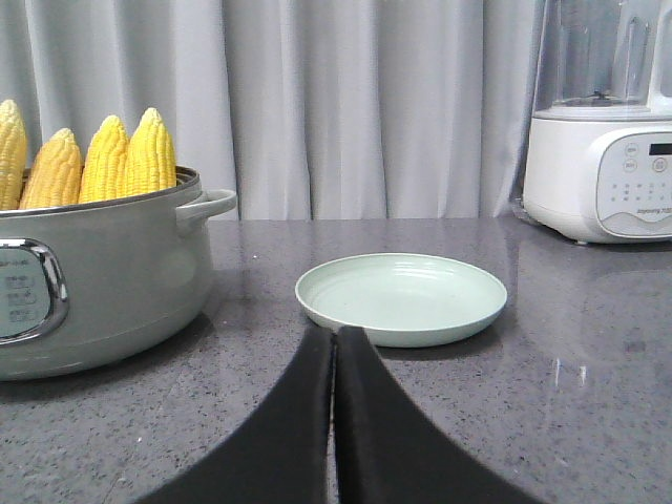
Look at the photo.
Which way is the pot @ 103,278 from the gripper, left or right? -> Confirmed: left.
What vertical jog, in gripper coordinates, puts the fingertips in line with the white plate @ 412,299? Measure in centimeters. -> You'd move 17.5 cm down.
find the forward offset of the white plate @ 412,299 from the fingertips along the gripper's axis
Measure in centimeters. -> 36.0 cm in the pointing direction.
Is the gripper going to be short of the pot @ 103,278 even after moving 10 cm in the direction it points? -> yes
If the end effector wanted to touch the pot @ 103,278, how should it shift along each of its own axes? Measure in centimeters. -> The gripper should go 16.4 cm left, 9.2 cm down and 23.9 cm forward.
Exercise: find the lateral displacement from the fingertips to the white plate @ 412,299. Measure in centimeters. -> 7.9 cm right or so.
